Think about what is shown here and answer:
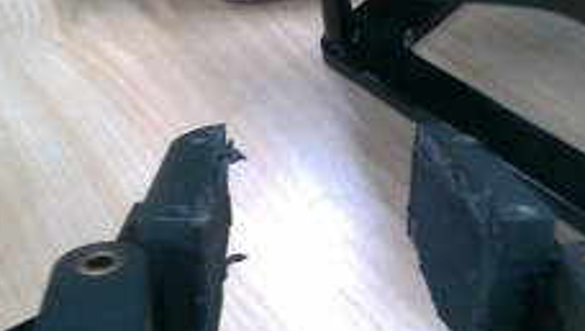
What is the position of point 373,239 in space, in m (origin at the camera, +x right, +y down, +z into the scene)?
(0.036, 0.033, 0.253)

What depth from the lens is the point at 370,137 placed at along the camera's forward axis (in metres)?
0.283

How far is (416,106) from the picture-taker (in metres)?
0.278

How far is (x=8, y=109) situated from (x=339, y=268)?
239mm

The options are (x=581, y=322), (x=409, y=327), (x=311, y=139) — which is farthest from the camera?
(x=311, y=139)

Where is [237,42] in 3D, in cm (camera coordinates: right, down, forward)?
(-3.4, -7.7, 34.2)

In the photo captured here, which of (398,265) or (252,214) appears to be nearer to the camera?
(398,265)

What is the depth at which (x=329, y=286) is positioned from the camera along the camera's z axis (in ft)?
0.801

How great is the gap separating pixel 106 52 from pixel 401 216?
0.731 ft

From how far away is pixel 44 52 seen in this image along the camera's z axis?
0.373 m

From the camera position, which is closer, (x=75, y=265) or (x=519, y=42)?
(x=75, y=265)

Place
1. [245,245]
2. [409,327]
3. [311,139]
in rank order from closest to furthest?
[409,327] → [245,245] → [311,139]

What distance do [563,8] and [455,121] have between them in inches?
3.71

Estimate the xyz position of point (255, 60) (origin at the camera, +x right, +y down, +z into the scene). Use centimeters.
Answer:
(-2.2, -6.3, 33.0)

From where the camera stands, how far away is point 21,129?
33.5cm

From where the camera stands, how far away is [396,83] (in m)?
0.287

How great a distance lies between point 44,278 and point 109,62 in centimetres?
14.7

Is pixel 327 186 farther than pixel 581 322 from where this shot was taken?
Yes

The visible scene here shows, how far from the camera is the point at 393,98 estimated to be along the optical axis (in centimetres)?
28.5

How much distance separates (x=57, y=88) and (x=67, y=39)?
4.6 centimetres

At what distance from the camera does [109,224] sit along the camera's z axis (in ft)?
0.931

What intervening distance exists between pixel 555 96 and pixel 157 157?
0.679 feet

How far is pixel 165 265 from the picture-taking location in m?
0.073
